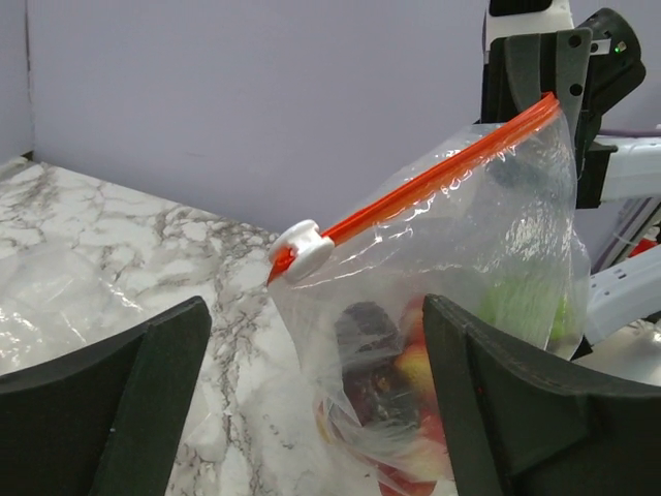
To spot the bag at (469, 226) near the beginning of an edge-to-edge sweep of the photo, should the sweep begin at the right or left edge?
right
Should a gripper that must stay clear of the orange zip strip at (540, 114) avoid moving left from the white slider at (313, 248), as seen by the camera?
no
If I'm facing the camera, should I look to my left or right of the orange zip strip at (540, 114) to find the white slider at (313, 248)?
right
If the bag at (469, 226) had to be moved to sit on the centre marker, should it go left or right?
left
